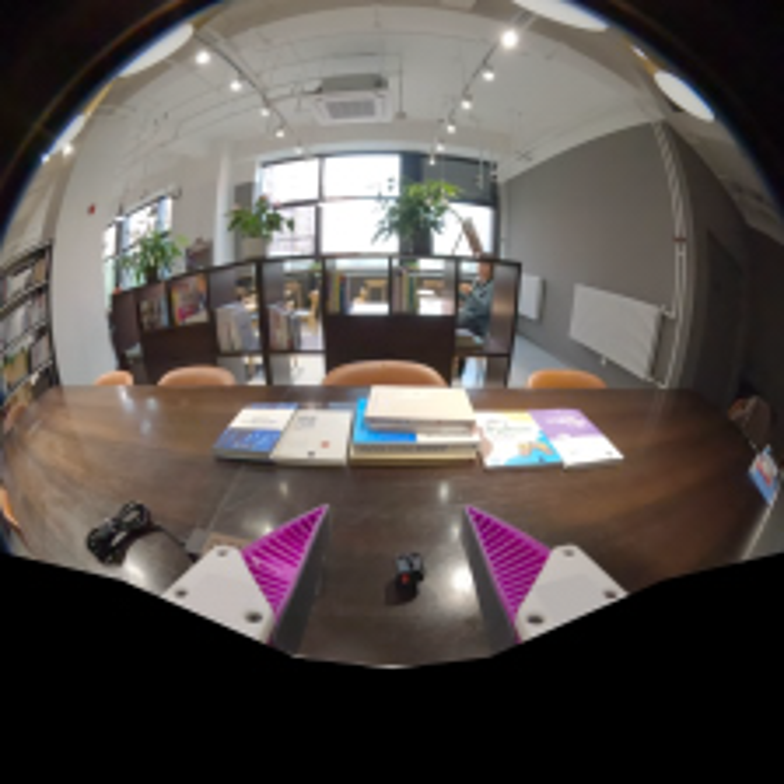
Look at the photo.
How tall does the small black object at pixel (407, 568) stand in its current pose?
5.4cm

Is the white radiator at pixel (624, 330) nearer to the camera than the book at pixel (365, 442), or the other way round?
the book

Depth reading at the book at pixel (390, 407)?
68.5cm

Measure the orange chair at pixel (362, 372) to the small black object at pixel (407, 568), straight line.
78.4cm

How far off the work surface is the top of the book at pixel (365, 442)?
5.3cm

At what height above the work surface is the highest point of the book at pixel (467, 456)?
2.4cm

